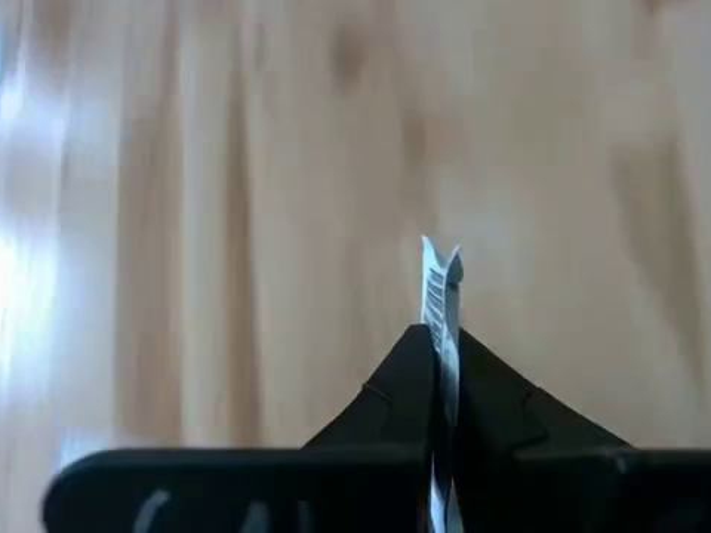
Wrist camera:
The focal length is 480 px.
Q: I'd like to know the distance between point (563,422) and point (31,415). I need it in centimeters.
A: 30.7 cm.
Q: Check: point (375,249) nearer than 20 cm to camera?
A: No.
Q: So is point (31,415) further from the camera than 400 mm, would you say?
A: No.
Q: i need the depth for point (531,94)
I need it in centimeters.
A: 23.4 cm.
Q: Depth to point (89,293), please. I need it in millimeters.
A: 289 mm.
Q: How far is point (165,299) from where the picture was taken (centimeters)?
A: 27.2 cm.
